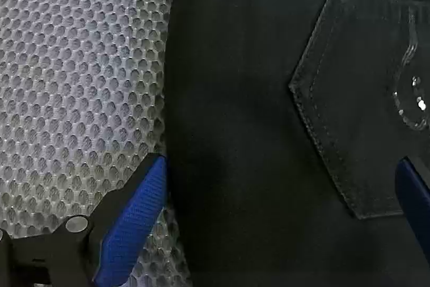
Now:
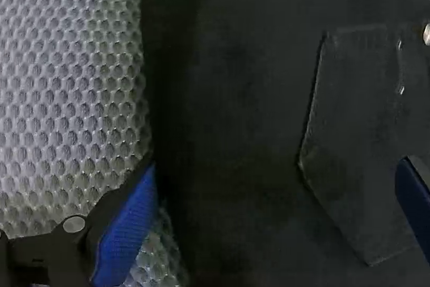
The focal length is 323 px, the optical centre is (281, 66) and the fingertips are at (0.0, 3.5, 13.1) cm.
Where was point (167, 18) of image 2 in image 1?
out of view
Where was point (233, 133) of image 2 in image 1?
[229, 66]
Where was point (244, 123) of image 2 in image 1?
[242, 59]
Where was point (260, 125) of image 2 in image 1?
[256, 59]
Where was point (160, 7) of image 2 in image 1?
out of view
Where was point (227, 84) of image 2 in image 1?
[233, 26]
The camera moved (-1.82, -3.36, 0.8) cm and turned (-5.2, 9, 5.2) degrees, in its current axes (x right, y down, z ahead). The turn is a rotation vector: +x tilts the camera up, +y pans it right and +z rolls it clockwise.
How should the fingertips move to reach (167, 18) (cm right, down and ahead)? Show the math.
Match in image 1: out of view, so can't triangulate
Depth by eye: about 11.7 cm
Right of the camera: about -4.3 cm
Down from the camera: about -1.8 cm
Offset = (right, down, depth) - fingertips = (-4.3, -1.8, 11.7) - (0.0, 3.5, 13.1) = (-4.3, -5.3, -1.4) cm
Between the fingers? no
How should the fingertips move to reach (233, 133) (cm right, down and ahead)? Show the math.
Match in image 1: (229, 66)
Lens distortion: small
Corrected for the turn = (229, 66) rotated by (5.2, -9, -5.2) degrees = (174, 43)
Disparity in y = 43 - 133 = -90 px
Pixels from centre = 43 - 66 = -23 px
Depth = (focal length * move down - pixels from centre * move ahead) / disparity = (323 * (-3.36) - (-23) * 0.8) / (-90) = (-1085.28 - (-18.4)) / (-90) = -1066.88 / (-90) = 11.9 cm
Right of the camera = (x - centre x) * depth / focal length = (233 - 281) * 11.9 / 323 = -1.8 cm
Down from the camera = (y - centre y) * depth / focal length = (133 - 66) * 11.9 / 323 = 2.5 cm
Offset = (right, down, depth) - fingertips = (-1.8, 2.5, 11.9) - (0.0, 3.5, 13.1) = (-1.8, -1.0, -1.2) cm
Between the fingers? maybe
